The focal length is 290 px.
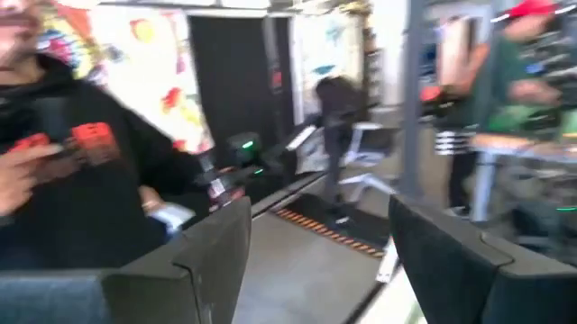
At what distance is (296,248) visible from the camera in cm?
237.7

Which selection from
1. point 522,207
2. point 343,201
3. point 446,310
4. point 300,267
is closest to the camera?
point 446,310

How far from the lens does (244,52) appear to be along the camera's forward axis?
2.512 metres

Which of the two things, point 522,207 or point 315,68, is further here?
point 315,68

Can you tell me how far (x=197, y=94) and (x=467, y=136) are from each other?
1927mm

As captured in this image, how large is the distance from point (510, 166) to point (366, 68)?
7.398 ft

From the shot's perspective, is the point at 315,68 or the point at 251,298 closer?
the point at 251,298

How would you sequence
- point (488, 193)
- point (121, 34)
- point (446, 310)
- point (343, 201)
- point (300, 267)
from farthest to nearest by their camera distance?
1. point (343, 201)
2. point (300, 267)
3. point (488, 193)
4. point (121, 34)
5. point (446, 310)

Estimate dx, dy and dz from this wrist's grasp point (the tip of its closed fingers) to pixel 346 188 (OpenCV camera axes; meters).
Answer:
(0.658, 0.311, 3.190)

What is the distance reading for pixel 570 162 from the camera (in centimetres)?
150.1

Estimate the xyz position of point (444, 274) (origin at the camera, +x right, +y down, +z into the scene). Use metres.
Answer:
(0.039, 0.029, 0.072)

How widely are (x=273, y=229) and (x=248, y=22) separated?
6.066ft

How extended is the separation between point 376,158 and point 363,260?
3.213 ft

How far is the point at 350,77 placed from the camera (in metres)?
3.566

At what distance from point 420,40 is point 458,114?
1.670 m

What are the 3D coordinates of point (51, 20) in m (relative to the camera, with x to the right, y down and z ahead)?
(-1.073, -0.635, 1.315)

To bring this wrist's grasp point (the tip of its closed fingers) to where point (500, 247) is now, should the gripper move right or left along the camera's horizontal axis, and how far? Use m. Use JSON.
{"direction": "right", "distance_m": 0.038}

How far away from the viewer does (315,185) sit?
3.468m

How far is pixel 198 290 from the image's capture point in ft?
0.201

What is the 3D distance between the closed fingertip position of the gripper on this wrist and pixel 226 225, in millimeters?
40

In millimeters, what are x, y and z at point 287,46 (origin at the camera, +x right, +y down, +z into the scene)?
(-4, -1132, 2903)

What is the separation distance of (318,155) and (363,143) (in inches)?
38.80

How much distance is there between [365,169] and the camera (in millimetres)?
3268

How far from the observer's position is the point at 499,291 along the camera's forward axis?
56 millimetres

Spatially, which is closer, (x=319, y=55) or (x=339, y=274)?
(x=339, y=274)

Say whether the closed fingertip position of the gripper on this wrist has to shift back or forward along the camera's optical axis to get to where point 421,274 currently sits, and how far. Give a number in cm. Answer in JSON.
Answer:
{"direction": "back", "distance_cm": 2.6}

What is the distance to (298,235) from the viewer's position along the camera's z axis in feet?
8.376
